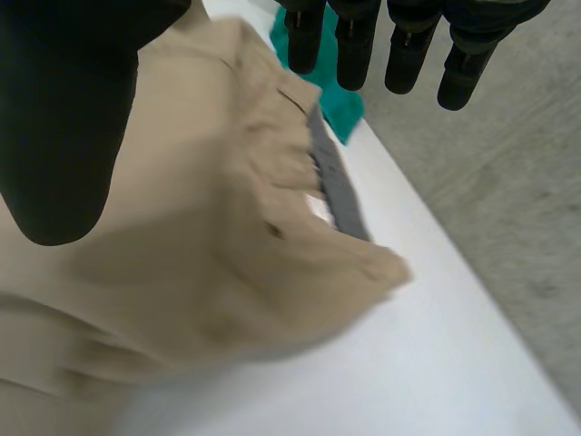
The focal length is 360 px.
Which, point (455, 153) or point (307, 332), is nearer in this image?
point (307, 332)

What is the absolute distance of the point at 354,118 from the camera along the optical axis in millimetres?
638

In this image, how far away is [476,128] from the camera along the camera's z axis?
0.588m

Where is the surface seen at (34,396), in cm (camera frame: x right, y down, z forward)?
(-11.2, 8.0, 15.7)

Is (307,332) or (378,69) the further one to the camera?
(378,69)

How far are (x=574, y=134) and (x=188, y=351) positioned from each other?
57.5 cm

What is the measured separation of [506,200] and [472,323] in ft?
0.698

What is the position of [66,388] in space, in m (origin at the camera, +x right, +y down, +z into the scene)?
(-0.102, 0.081, 0.164)

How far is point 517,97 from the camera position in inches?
21.43

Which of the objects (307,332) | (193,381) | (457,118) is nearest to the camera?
(193,381)

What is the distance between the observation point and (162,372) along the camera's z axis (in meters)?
0.193

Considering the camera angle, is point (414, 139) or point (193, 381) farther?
point (414, 139)

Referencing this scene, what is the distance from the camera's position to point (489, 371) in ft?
1.355

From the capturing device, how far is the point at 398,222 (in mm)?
524

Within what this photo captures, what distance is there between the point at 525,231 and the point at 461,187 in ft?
0.384

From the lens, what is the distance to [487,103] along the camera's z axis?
0.575 m

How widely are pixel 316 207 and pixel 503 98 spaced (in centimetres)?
38.8

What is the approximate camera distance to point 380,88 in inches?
28.30

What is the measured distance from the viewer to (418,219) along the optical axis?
578 mm

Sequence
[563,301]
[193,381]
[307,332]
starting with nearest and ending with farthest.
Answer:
[193,381]
[307,332]
[563,301]

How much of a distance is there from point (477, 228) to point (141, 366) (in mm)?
558

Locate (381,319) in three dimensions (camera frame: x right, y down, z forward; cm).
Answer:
(9.2, 10.2, 34.8)
